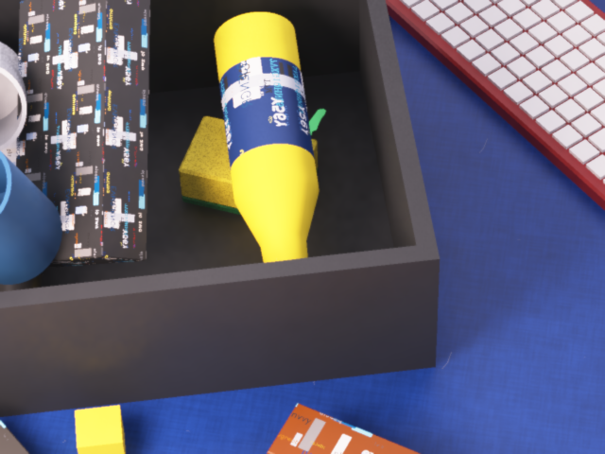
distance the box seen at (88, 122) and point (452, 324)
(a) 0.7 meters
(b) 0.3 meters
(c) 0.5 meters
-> (b) 0.3 meters
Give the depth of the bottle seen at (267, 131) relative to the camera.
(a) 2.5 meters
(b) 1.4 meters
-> (b) 1.4 meters
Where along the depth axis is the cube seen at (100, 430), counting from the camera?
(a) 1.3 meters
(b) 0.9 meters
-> (a) 1.3 meters
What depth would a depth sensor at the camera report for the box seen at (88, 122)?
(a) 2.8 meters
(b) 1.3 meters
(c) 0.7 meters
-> (b) 1.3 meters
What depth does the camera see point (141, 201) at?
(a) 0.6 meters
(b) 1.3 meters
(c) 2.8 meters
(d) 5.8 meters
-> (b) 1.3 meters
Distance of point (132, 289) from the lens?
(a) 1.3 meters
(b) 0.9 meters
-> (a) 1.3 meters
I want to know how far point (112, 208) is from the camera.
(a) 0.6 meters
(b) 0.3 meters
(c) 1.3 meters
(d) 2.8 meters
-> (c) 1.3 meters
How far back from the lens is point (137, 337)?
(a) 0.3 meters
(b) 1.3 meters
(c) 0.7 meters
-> (b) 1.3 meters
